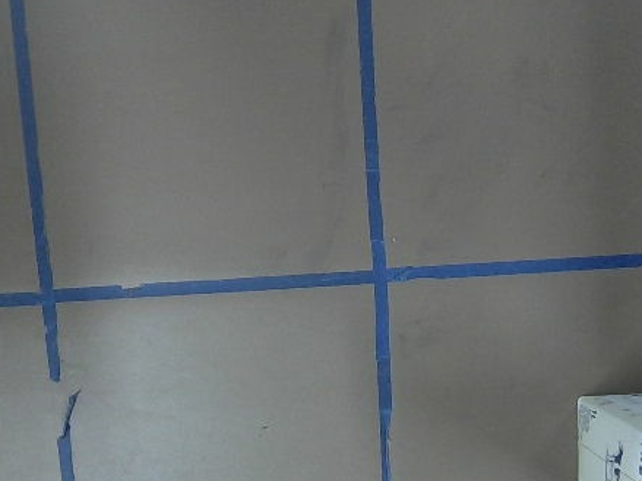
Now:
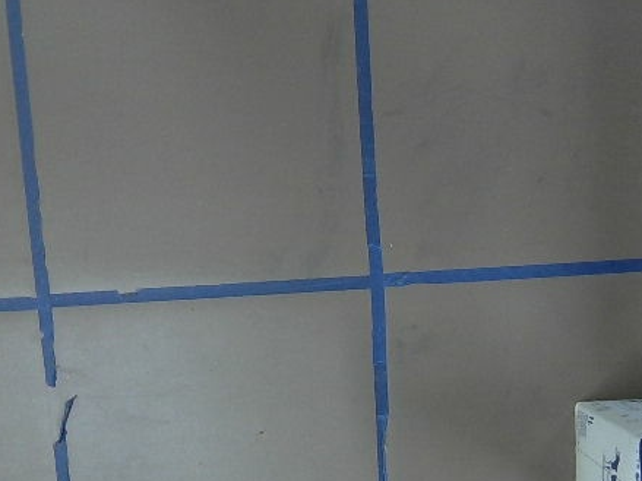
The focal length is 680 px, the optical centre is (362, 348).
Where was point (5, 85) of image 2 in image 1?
[8, 80]
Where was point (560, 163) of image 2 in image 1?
[563, 158]
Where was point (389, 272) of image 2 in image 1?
[392, 267]
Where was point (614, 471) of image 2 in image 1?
[618, 464]
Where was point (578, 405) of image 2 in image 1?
[580, 400]
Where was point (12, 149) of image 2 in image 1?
[16, 145]
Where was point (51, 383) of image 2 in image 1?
[56, 378]
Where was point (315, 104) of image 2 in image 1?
[318, 99]
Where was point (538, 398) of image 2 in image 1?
[541, 393]
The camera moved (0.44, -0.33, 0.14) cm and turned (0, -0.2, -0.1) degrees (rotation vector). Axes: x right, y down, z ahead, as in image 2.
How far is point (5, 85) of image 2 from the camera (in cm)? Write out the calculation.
Match in image 1: (8, 80)
Lens distortion: small
Corrected for the turn = (8, 80) rotated by (0, 0.2, 0.1) degrees = (11, 80)
Parallax in x = 11 - 5 = 6 px, too small to triangulate
Estimated depth ~ 47.7 cm
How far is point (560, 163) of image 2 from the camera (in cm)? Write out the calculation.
Match in image 1: (563, 158)
Lens distortion: small
Corrected for the turn = (563, 158) rotated by (0, 0.2, 0.1) degrees = (566, 158)
Parallax in x = 566 - 560 = 6 px, too small to triangulate
Estimated depth ~ 49.6 cm
